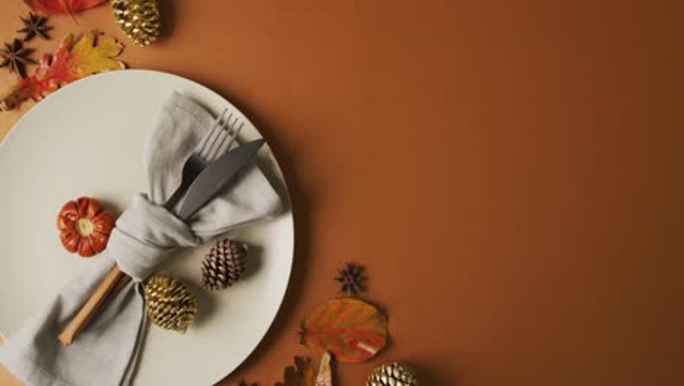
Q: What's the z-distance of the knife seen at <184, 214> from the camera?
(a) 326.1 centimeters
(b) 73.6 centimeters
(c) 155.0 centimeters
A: b
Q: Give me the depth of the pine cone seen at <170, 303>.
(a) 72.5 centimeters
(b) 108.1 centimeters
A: a
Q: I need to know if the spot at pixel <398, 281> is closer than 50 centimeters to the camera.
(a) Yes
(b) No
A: b
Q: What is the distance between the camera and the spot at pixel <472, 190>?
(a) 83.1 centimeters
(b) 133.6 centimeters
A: a
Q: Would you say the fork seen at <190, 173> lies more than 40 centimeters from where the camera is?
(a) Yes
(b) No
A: a
